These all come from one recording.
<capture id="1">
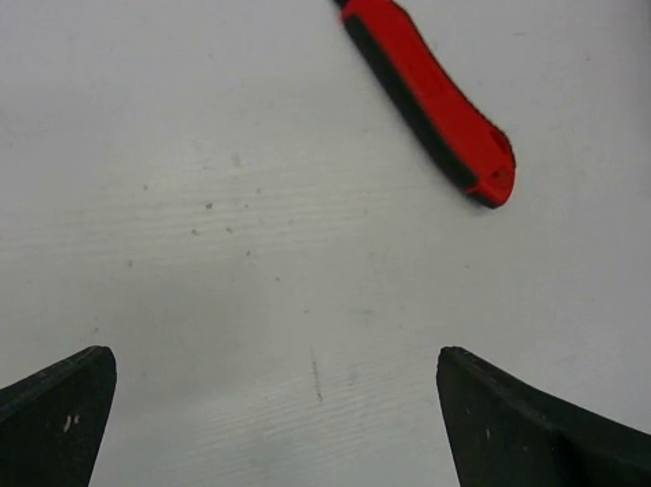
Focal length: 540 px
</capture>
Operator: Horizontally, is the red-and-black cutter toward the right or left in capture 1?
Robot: right
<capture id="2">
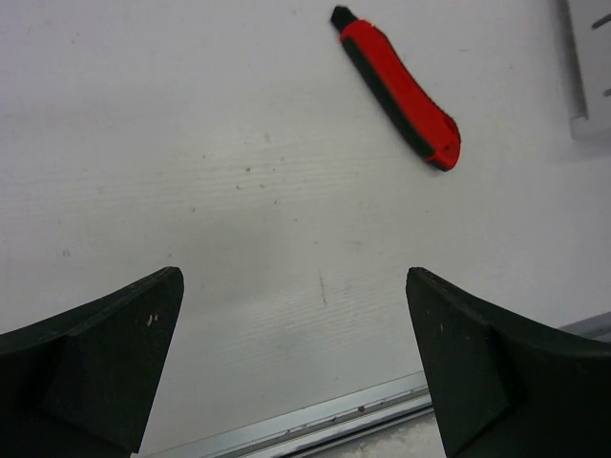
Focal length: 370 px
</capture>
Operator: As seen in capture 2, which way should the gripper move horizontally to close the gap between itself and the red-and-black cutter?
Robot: right
